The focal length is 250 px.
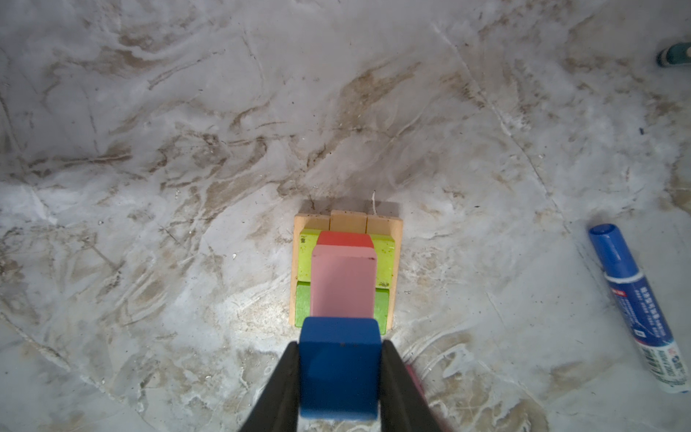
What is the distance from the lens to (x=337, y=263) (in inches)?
4.29

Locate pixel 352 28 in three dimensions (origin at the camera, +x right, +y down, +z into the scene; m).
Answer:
(0.005, -0.117, 0.163)

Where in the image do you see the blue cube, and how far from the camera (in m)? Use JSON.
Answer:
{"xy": [338, 375], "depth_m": 0.086}

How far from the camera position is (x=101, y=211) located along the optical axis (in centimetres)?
18.1

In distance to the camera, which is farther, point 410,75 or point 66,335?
point 66,335

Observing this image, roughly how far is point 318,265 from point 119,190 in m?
0.175

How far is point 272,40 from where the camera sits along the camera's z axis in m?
0.164

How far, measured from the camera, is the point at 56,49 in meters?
0.164

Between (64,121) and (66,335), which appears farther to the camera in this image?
(66,335)

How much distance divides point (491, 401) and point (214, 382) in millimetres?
226

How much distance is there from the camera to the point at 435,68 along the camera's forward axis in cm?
16.7

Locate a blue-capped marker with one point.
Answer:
(638, 305)

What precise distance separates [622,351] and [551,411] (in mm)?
70

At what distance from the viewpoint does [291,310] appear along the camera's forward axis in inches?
6.97

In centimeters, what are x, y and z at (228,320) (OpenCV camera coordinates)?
(-9.3, 7.7, 19.3)

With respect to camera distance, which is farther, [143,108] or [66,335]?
[66,335]

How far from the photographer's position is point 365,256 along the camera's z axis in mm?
111

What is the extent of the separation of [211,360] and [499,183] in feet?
0.836

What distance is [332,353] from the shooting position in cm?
8.6

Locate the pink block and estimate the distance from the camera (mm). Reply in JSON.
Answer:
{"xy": [343, 284], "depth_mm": 109}
